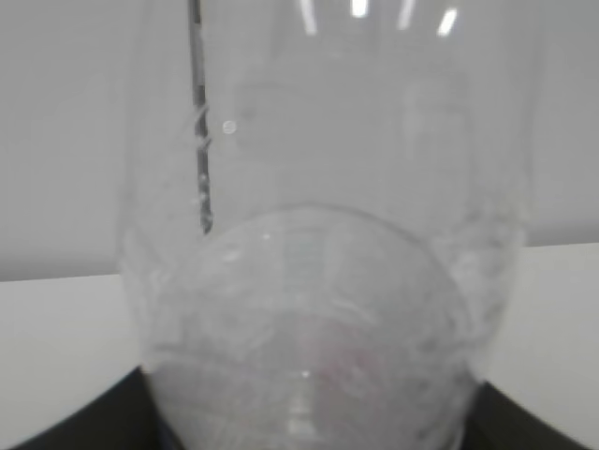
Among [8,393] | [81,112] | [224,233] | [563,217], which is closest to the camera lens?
[8,393]

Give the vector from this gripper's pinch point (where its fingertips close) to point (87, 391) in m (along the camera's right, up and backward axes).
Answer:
(-0.116, -0.062, -0.129)

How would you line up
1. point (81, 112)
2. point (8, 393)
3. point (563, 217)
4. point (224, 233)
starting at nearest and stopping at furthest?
point (8, 393) → point (81, 112) → point (224, 233) → point (563, 217)

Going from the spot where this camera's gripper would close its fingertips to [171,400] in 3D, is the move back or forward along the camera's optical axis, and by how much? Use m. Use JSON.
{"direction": "back", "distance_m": 0.044}

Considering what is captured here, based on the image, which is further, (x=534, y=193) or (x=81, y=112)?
(x=534, y=193)

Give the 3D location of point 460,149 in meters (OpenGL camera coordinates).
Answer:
(0.134, 0.050, -0.385)

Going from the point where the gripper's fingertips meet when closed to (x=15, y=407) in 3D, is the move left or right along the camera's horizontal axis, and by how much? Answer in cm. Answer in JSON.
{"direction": "left", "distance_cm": 14.8}

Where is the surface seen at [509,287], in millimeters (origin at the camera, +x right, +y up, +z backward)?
(159, -59, -352)

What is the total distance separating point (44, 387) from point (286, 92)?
0.26 meters

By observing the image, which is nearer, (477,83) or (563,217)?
(477,83)

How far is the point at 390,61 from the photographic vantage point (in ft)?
1.19

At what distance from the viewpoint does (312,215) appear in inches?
14.64

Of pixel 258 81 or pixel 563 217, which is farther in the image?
pixel 563 217

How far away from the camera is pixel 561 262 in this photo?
0.39m

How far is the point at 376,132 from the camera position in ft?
1.23

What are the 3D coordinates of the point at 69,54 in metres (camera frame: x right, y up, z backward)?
(-0.140, 0.094, -0.283)

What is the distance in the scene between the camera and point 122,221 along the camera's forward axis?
0.34 m

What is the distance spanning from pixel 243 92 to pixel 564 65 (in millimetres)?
244

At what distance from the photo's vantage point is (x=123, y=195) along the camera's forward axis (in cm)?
33.8

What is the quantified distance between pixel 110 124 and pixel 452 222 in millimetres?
276

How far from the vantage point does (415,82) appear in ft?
1.20

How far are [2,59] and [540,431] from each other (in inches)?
12.73

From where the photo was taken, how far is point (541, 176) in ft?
1.30

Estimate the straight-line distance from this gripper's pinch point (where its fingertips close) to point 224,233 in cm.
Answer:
24.5

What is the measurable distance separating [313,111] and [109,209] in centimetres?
17.2

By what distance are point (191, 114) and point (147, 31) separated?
0.215ft

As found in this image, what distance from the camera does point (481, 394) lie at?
0.08 metres
